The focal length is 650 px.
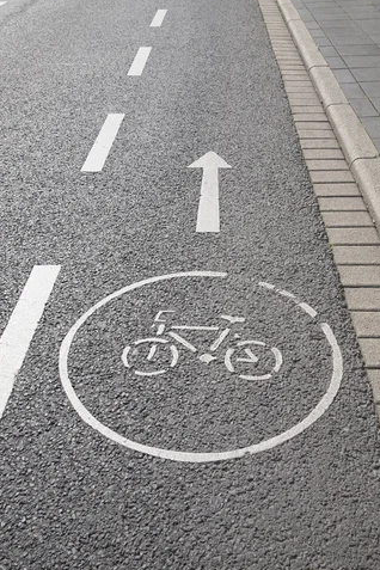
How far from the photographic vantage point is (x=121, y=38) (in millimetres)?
10220

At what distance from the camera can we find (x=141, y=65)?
8.85 meters

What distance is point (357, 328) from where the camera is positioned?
11.4ft

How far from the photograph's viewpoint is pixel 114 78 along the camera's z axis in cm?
829

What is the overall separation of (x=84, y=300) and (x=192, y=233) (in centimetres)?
108

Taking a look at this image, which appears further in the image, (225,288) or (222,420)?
(225,288)

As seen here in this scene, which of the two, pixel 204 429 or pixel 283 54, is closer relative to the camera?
pixel 204 429

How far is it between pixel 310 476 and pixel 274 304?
1.29 metres

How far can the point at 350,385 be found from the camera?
3.09 metres

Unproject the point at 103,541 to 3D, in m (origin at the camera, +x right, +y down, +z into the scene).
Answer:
(-0.32, 0.95, 2.39)

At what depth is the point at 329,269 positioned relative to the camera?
4.06 metres

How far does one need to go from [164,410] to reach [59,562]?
85cm

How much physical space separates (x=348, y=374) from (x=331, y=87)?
478 centimetres

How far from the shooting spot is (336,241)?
435 centimetres

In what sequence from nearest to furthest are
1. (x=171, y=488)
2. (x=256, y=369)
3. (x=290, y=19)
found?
(x=171, y=488) → (x=256, y=369) → (x=290, y=19)

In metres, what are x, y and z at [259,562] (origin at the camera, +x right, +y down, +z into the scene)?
(0.25, 0.98, 2.30)

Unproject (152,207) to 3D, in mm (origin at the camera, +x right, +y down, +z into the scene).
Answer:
(-290, -599, 4992)

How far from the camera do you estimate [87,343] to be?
11.3 feet

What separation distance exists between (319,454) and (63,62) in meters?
7.72

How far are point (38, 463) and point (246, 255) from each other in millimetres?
2066

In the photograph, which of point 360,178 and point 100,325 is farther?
point 360,178

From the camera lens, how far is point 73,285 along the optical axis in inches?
158

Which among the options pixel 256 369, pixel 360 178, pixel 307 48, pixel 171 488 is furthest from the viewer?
pixel 307 48
